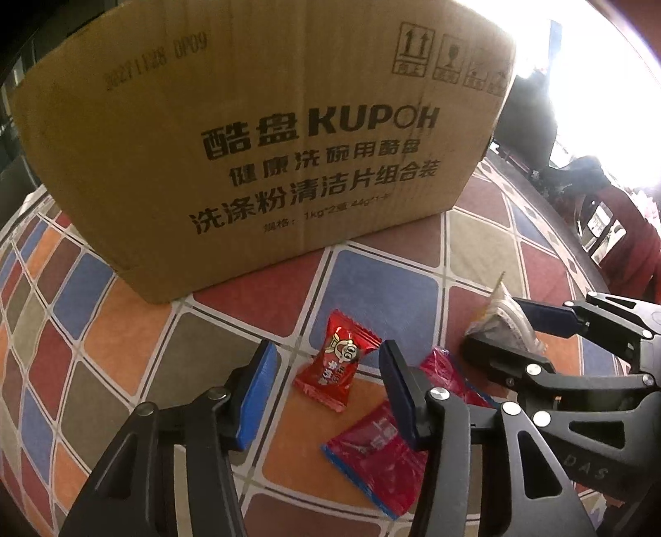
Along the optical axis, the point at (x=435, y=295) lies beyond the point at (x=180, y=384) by 0.03 m.
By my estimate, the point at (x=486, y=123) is 0.10 m from the camera.
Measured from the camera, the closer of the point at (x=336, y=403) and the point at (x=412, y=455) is the point at (x=412, y=455).
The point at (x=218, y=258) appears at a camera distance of 0.12 m.
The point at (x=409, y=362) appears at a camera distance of 0.13 m.
